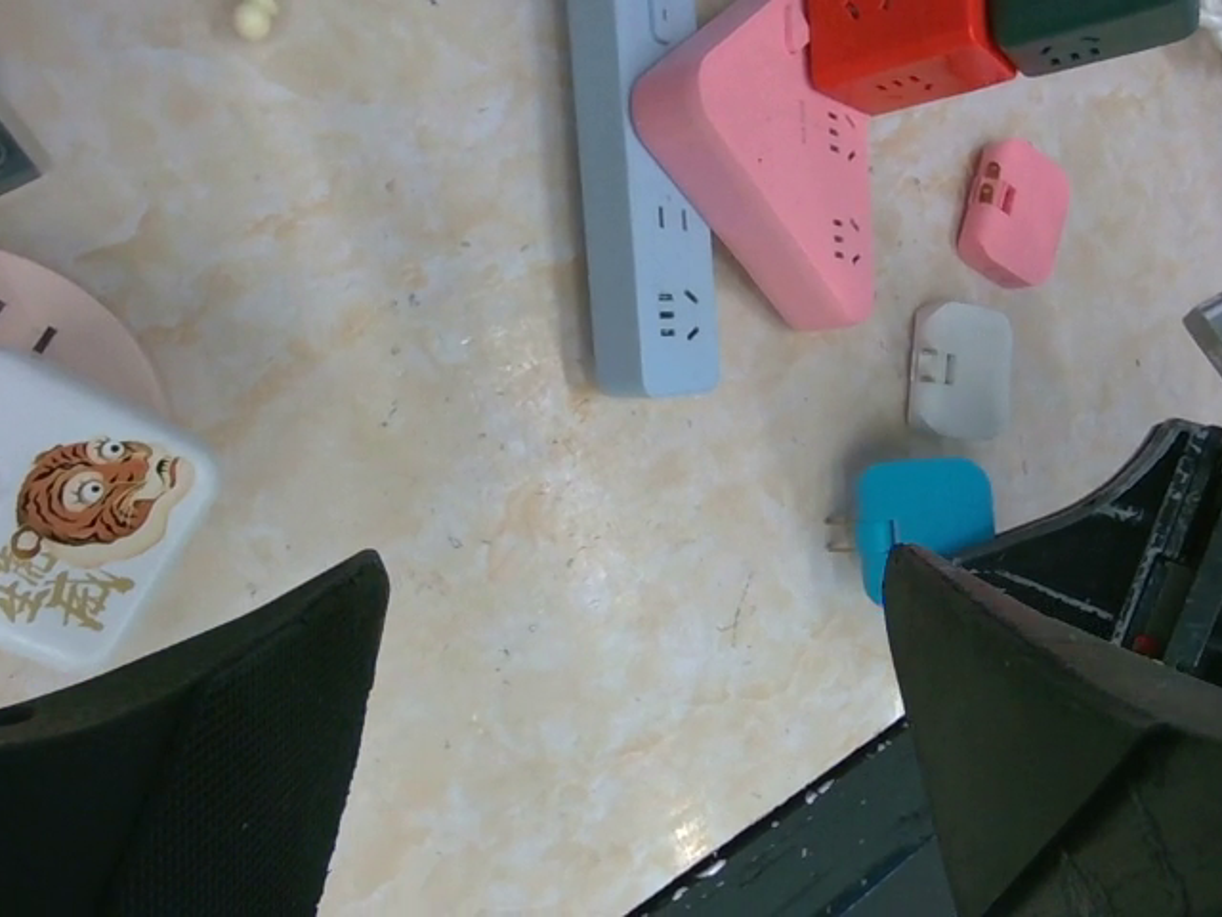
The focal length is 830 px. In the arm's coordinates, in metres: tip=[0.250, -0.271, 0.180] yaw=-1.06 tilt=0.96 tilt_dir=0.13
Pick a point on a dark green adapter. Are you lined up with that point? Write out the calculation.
Dark green adapter: at (1051, 42)
Going straight down, the gripper lands at: (422, 509)
Error right in the image: about 0.182 m
Error up in the image: about 0.159 m
Image right, in the arm's axes = (cos(yaw), sin(yaw)) = (cos(-1.06), sin(-1.06)) = (0.489, -0.872)
Image up, in the arm's axes = (-sin(yaw), cos(yaw)) = (0.872, 0.489)
Move = error right * image right + error up * image up = 0.182 * (0.489, -0.872) + 0.159 * (0.872, 0.489) = (0.228, -0.081) m
Target = tip + move = (0.250, -0.271) + (0.228, -0.081) = (0.478, -0.352) m
Distance to move = sqrt(0.228^2 + (-0.081)^2) = 0.242 m
Lined up (within 0.02 m)? 0.242 >= 0.02, so no
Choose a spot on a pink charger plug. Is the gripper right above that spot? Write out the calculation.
Pink charger plug: at (1016, 209)
Going straight down, the gripper lands at: (422, 509)
Error right in the image: about 0.287 m
Error up in the image: about 0.142 m
Image right, in the arm's axes = (cos(yaw), sin(yaw)) = (cos(-1.06), sin(-1.06)) = (0.489, -0.872)
Image up, in the arm's axes = (-sin(yaw), cos(yaw)) = (0.872, 0.489)
Move = error right * image right + error up * image up = 0.287 * (0.489, -0.872) + 0.142 * (0.872, 0.489) = (0.264, -0.181) m
Target = tip + move = (0.250, -0.271) + (0.264, -0.181) = (0.514, -0.452) m
Distance to move = sqrt(0.264^2 + (-0.181)^2) = 0.320 m
Lined up (within 0.02 m)? 0.320 >= 0.02, so no
